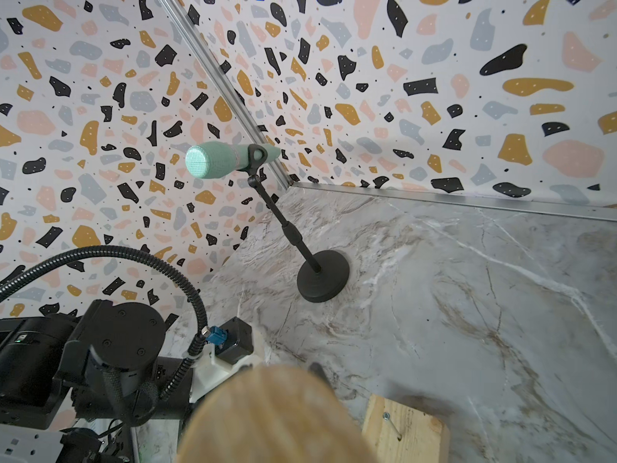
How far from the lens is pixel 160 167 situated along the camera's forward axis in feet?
2.266

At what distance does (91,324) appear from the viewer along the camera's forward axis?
0.625 ft

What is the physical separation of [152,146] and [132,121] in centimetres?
6.9

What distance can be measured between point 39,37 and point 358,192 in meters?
0.790

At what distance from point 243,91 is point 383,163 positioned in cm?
44.3

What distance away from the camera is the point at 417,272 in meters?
0.463

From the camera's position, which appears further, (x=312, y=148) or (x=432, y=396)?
(x=312, y=148)

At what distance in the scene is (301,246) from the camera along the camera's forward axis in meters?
0.494

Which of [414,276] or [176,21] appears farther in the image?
[176,21]

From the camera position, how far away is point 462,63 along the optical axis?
39.2 cm

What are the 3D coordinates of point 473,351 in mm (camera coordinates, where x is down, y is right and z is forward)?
(141, 205, 354)

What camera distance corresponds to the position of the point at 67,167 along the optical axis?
1.848 feet

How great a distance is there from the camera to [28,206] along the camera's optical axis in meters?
0.530

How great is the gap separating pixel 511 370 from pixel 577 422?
0.186 feet

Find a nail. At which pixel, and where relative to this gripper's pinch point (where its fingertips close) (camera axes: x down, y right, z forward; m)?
[387,418], offset (0.150, 0.098, 0.216)

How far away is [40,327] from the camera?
0.731 feet

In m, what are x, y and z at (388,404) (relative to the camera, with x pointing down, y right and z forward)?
(0.191, 0.093, 0.321)

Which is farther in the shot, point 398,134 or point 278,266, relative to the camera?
point 278,266
